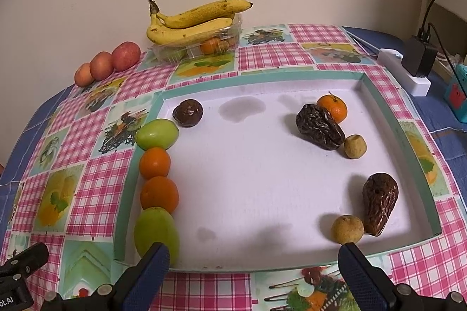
Measured across, the dark brown fruit near 187,113 comes to 3.3 centimeters.
